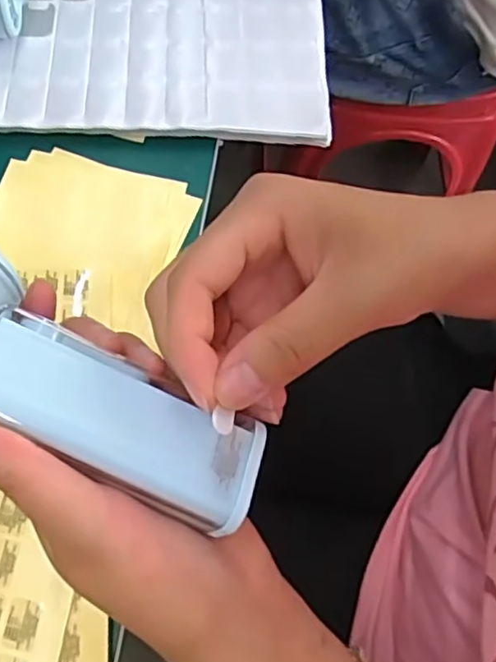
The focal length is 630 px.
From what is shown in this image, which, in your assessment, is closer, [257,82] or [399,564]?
[257,82]

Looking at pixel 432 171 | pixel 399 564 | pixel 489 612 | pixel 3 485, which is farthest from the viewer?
pixel 432 171

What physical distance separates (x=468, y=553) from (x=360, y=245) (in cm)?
25.2

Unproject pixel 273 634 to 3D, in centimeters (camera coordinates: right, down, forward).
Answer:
(0.6, 9.9, 22.7)

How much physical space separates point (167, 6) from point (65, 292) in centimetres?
23.8

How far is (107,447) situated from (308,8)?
14.90 inches

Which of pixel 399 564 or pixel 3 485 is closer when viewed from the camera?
pixel 3 485

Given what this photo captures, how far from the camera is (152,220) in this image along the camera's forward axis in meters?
0.374

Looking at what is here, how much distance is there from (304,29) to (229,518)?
357 mm

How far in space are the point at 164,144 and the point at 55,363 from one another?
24.1cm

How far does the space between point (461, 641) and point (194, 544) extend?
23.9cm

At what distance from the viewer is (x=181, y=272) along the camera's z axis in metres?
0.211

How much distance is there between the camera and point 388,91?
0.785 metres

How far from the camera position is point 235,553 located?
0.227 meters

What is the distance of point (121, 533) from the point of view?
0.648 feet

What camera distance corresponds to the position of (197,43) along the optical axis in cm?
42.0

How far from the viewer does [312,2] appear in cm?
45.3

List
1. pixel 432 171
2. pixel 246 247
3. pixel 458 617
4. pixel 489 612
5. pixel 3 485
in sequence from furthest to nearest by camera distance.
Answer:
pixel 432 171, pixel 458 617, pixel 489 612, pixel 246 247, pixel 3 485

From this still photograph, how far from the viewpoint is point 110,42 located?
16.35 inches

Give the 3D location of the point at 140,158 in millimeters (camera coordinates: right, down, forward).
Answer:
(-71, -113, 396)

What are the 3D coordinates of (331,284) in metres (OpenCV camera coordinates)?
(0.026, -0.016, 0.214)

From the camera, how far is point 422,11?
27.45 inches

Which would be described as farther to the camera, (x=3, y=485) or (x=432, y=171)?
(x=432, y=171)
